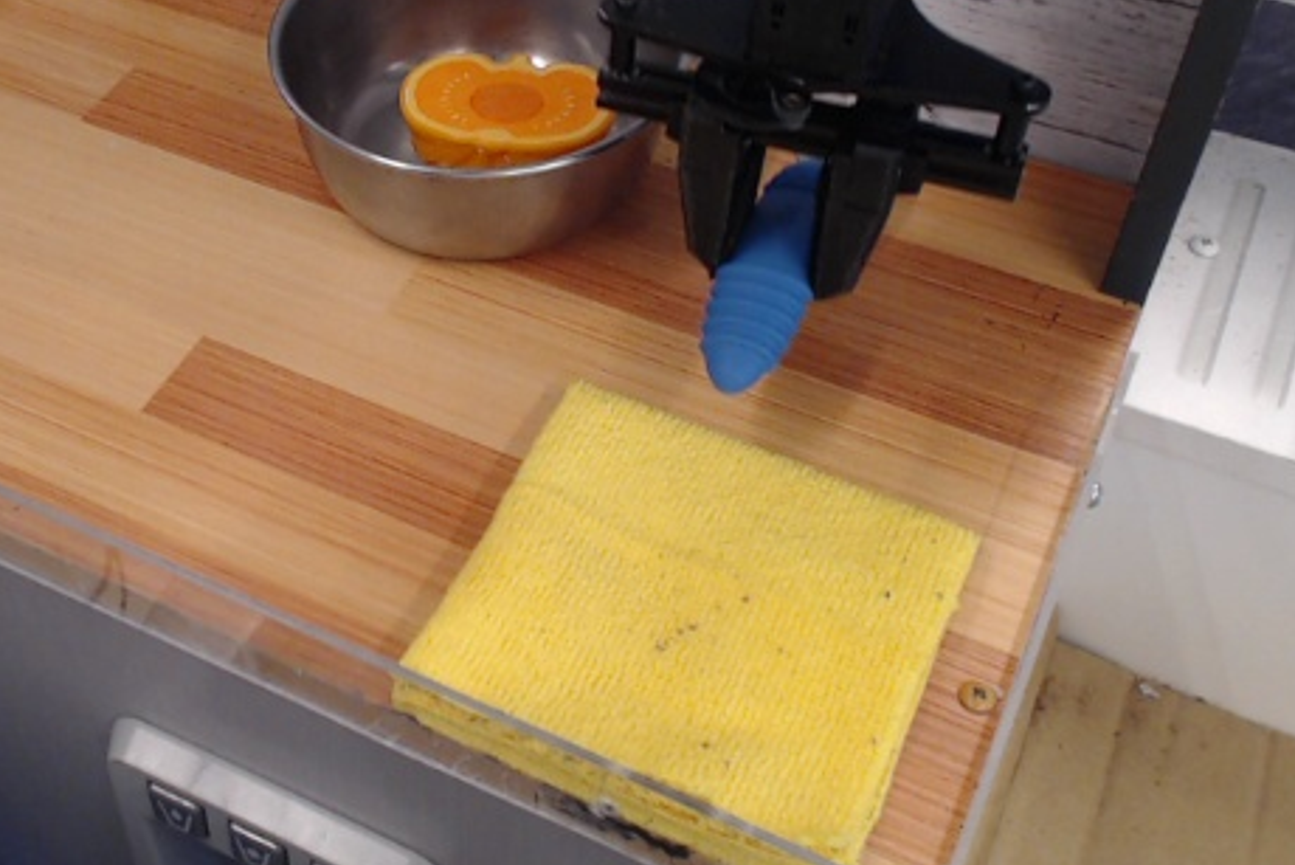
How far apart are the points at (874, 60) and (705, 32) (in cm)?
4.0
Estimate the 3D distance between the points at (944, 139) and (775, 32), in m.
0.050
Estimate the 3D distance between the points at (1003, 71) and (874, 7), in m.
0.040
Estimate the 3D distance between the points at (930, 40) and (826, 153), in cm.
3.5
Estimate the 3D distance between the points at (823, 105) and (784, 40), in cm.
3.1
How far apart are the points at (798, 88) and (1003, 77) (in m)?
0.046
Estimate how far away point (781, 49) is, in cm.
38.5
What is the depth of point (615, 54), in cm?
41.5
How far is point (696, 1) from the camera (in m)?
0.408
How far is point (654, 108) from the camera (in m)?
0.418
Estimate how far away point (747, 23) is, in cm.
40.1
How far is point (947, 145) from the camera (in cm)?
39.6
